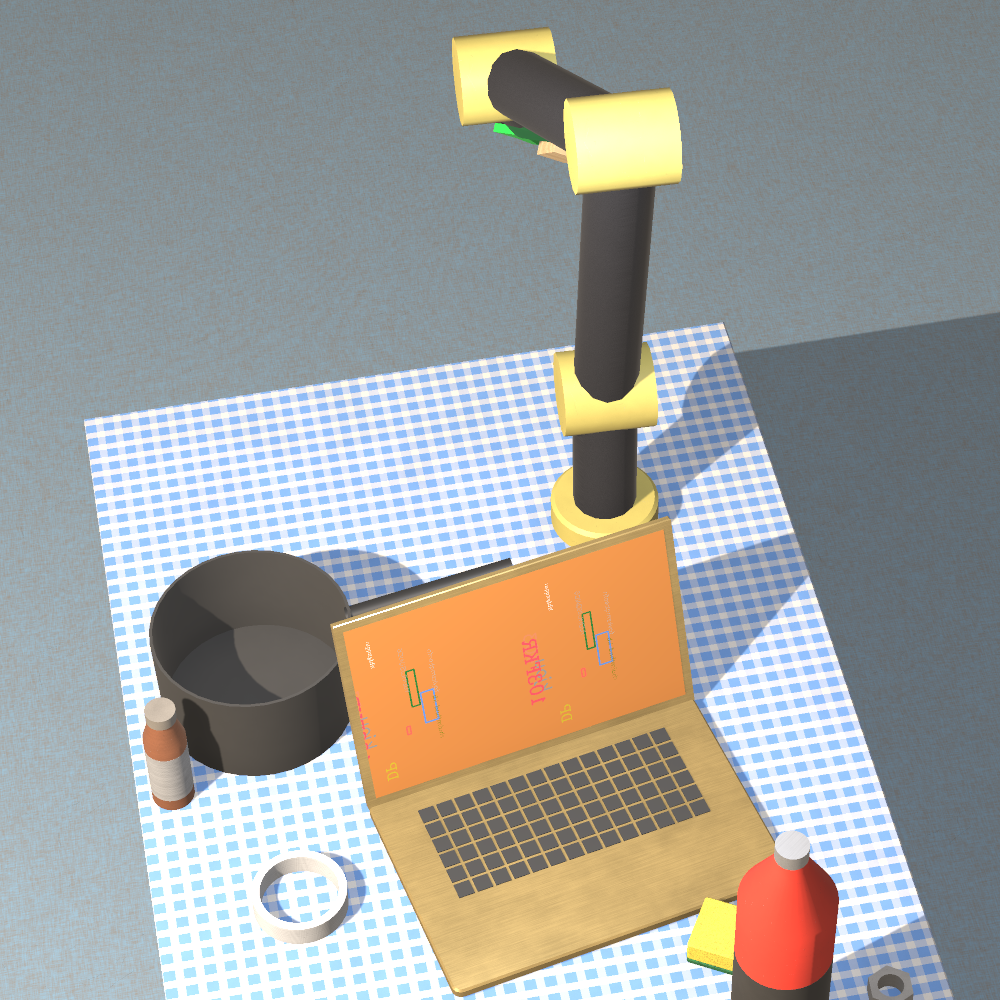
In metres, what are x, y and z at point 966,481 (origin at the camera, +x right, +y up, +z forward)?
(0.631, 0.025, 4.216)

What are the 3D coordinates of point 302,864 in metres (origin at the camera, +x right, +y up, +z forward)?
(-0.190, -0.351, 3.003)

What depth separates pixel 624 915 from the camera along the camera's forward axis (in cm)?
295.5

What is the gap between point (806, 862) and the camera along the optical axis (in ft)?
8.676

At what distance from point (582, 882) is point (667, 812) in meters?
0.116

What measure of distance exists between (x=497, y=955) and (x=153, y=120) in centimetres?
214.0

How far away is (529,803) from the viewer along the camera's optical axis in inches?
119.82

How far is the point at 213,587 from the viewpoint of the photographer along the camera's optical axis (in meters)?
3.153

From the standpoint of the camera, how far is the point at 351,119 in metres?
4.734

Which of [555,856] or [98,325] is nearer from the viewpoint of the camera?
[555,856]

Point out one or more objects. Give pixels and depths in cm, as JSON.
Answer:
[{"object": "laptop", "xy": [545, 758], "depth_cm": 308.1}, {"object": "nut", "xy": [892, 980], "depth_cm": 290.2}]

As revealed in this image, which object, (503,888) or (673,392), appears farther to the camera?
(673,392)

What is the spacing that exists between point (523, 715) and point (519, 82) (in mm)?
618

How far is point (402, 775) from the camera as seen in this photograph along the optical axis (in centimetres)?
304.1

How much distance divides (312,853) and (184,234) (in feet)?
5.777

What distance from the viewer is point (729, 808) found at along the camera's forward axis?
303.5 centimetres

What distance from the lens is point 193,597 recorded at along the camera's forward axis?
314.5 centimetres

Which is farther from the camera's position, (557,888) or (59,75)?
(59,75)
